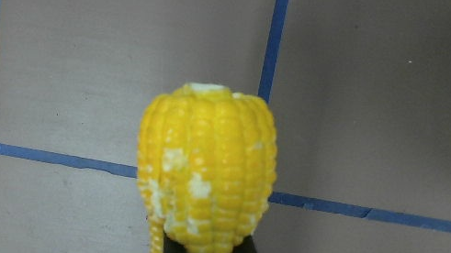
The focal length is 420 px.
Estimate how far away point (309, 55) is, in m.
0.346
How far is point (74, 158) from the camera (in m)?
0.372
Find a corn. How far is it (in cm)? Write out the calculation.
Position in the image: (208, 137)
Edges: (144, 202), (266, 202)
Apparent span = 266 - 144 = 122 px
True span: about 4.2 cm
Distance = focal length * true span / apparent span = 420 * 4.2 / 122 = 14.5 cm
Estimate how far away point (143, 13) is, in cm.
35.2
